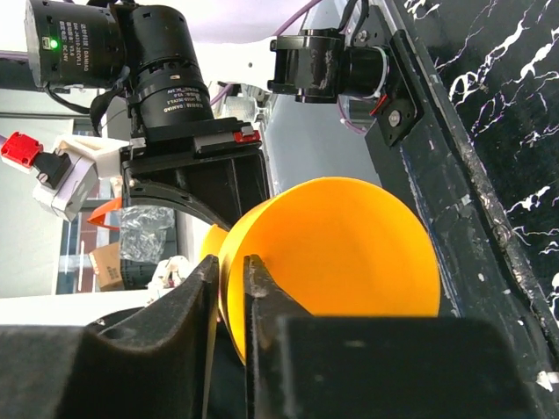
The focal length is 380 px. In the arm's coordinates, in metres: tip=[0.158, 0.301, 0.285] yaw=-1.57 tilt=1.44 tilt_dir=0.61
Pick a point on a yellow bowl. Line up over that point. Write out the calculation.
Yellow bowl: pixel (337, 239)
Spot straight below the gripper: (298, 258)
Gap right in the image ≈ 0.007 m
Gap up in the image ≈ 0.008 m
Image right, in the arm's axes = (cos(yaw), sin(yaw)) = (cos(-1.57), sin(-1.57)) = (0.001, -1.000)
Image up, in the arm's axes = (-sin(yaw), cos(yaw)) = (1.000, 0.001)
Move = gap right · image right + gap up · image up = 0.007 · (0.001, -1.000) + 0.008 · (1.000, 0.001) = (0.008, -0.007) m
New position = tip + move = (0.158, 0.301) + (0.008, -0.007) = (0.166, 0.294) m
Distance to move = √(0.008² + (-0.007)²) = 0.011 m
Lined up before moving (within 0.02 m)? 0.011 < 0.02, so yes
